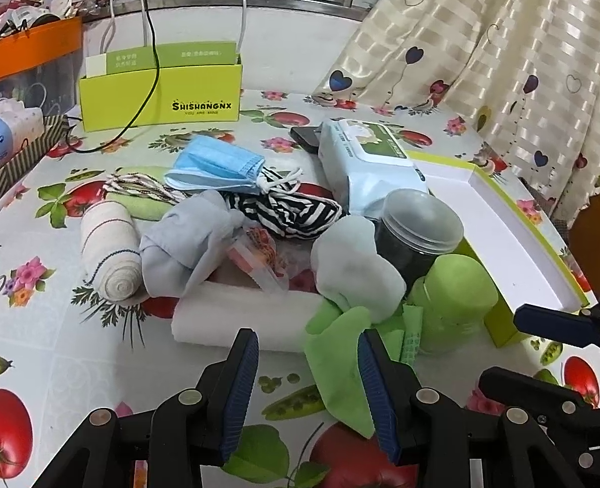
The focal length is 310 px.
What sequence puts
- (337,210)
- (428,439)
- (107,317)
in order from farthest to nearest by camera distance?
(337,210) → (107,317) → (428,439)

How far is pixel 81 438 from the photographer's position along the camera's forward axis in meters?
0.052

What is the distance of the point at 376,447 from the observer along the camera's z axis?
0.493ft

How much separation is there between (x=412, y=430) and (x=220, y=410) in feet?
0.167

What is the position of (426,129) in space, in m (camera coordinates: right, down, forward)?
(0.267, -0.245, 0.585)

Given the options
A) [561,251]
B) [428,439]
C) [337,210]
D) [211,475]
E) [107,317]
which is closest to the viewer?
[428,439]

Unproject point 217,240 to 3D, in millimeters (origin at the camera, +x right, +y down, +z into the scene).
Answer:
(-52, -2, 192)

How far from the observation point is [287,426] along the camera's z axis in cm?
15.6

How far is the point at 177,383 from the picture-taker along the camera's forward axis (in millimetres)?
164

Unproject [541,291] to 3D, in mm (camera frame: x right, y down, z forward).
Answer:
(276, 50, 271)

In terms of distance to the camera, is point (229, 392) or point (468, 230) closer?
point (229, 392)

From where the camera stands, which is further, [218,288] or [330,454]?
[218,288]

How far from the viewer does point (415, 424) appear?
0.067 m

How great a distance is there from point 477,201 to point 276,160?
0.957 feet

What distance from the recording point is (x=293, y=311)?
0.193 metres

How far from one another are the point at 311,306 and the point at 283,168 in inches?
8.54

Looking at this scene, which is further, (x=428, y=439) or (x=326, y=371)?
(x=326, y=371)

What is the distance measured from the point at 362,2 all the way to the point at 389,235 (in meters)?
0.603

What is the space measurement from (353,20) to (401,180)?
1.542ft

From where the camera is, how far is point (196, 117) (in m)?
0.445

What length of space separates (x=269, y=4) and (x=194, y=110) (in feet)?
0.963

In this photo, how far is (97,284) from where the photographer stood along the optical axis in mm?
174

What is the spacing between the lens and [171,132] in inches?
16.29
